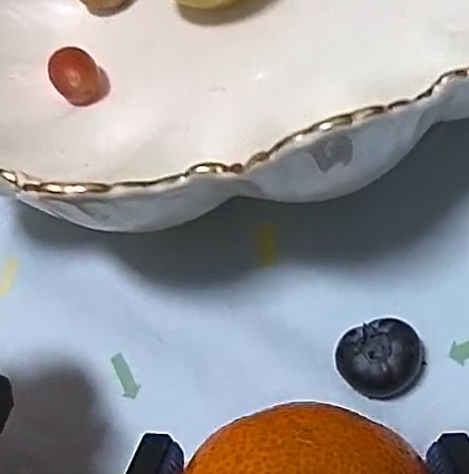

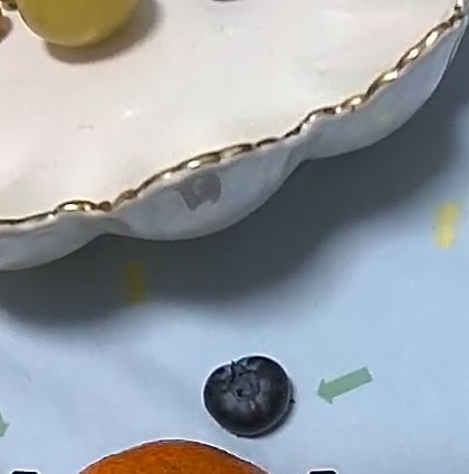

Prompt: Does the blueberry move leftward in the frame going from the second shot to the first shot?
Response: no

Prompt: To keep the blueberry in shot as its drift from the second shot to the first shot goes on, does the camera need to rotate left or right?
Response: right

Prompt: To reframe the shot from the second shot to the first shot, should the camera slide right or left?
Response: left

